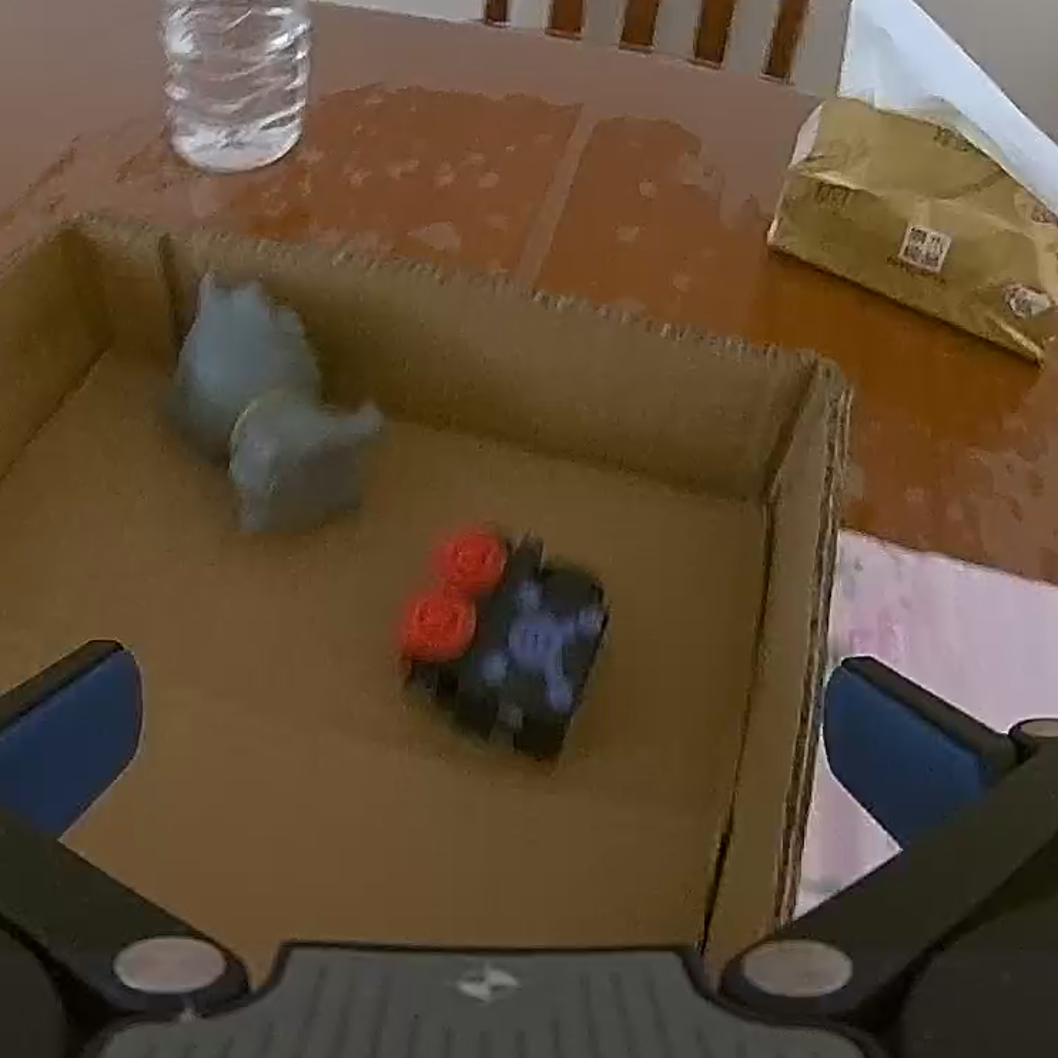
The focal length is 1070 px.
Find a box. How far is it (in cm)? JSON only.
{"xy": [19, 512], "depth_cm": 31.5}
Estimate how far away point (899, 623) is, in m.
0.320
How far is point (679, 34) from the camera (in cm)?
114.4
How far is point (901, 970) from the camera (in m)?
0.055
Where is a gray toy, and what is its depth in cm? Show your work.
Location: (248, 382)
Edge pixels: (190, 328), (344, 510)
Size in the image = √((344 - 190)² + (510 - 328)²) = 238 px
Actual size ≈ 7.2 cm
Depth = focal length · actual size / size in the image = 1070 · 7.2 / 238 = 32.4 cm
